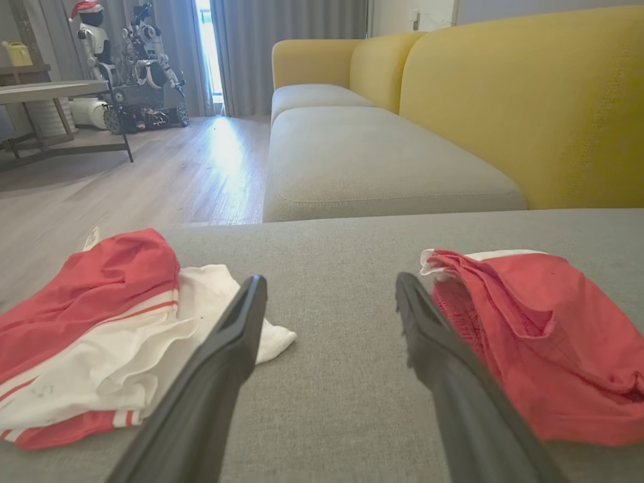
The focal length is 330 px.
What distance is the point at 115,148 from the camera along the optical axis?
210.5cm

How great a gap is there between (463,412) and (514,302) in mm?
163

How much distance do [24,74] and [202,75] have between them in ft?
4.993

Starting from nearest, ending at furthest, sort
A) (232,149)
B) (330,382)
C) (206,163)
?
1. (330,382)
2. (206,163)
3. (232,149)

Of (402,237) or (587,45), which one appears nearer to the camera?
(402,237)

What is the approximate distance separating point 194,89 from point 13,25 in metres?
1.434

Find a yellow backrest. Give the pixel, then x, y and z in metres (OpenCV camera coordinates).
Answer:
[564,100], at (0.483, -0.282, 0.635)

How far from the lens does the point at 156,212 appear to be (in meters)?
1.428

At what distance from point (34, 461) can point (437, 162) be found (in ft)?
2.592

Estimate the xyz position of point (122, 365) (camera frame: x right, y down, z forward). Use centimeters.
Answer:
(-12.8, 8.0, 20.7)

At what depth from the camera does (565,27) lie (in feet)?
2.154

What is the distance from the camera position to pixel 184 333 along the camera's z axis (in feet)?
0.793

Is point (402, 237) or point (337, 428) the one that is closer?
point (337, 428)

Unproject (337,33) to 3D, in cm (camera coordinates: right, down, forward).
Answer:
(15.6, -211.8, 338.5)

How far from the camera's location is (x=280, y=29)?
3311 mm

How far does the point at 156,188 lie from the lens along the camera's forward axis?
1.677m

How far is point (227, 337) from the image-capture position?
0.078 m

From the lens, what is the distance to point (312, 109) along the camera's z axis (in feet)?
4.815
